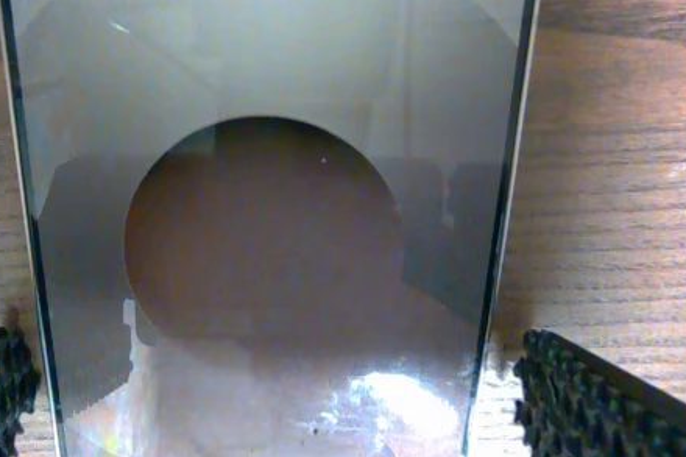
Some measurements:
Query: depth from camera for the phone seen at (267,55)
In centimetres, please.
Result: 7.5 centimetres
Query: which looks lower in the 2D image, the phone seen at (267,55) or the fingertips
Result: the fingertips
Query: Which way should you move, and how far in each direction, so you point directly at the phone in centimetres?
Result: 0.1 centimetres to the left, 5.6 centimetres up
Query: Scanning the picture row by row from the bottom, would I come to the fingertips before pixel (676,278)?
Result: yes
